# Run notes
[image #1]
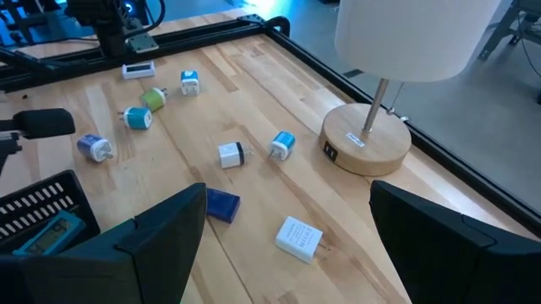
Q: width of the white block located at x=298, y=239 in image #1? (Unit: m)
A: 0.047 meters.
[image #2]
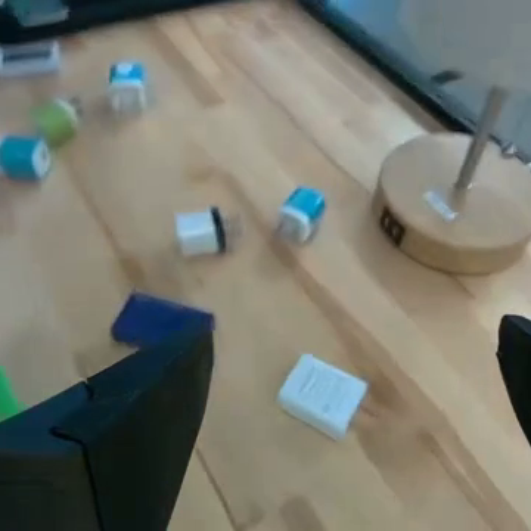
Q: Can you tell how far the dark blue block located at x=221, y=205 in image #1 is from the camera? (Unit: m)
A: 0.354 meters.
